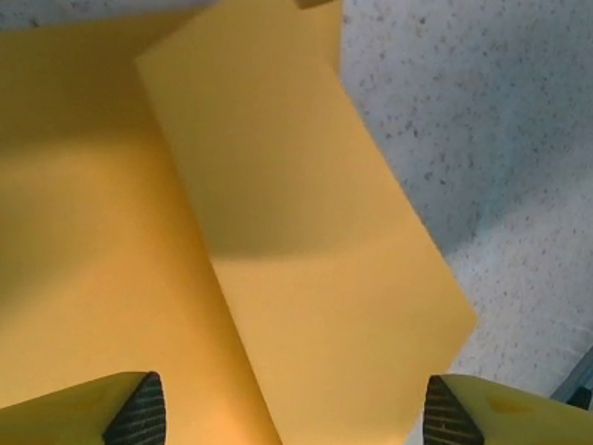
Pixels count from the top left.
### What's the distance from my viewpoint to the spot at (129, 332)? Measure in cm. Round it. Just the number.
13

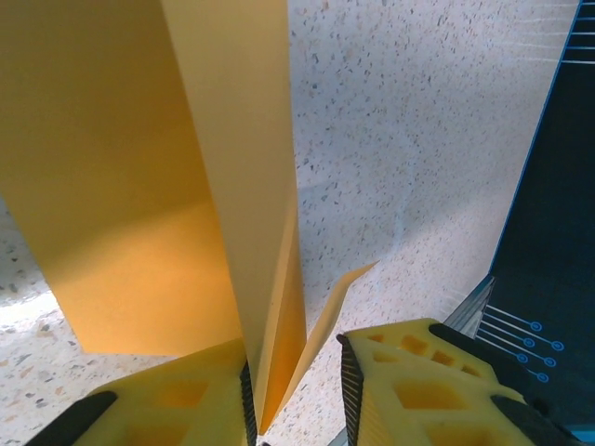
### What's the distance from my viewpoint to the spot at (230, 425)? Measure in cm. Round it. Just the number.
6

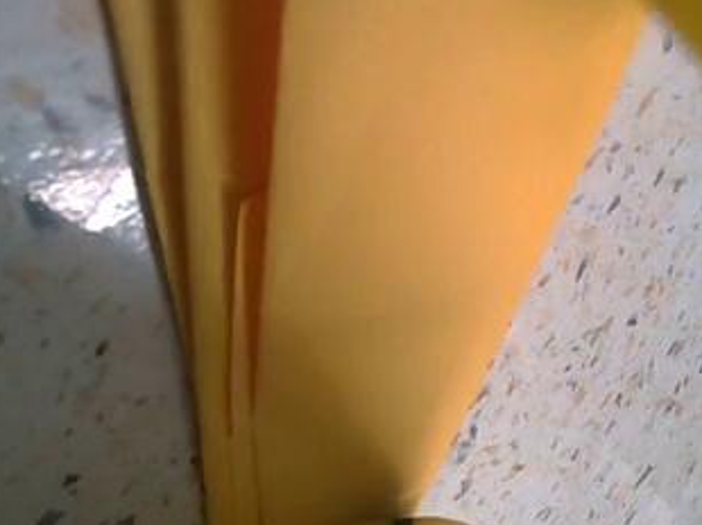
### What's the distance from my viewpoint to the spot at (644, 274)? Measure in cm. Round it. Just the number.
12

